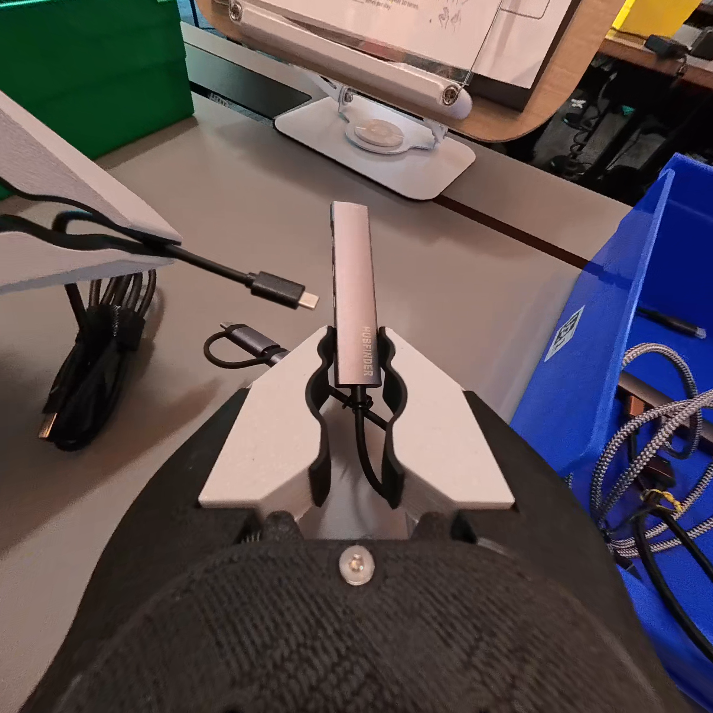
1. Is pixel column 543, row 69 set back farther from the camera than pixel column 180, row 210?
Nope.
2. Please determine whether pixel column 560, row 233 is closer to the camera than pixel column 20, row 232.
Nope.
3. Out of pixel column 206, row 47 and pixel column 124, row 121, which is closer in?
Pixel column 124, row 121.
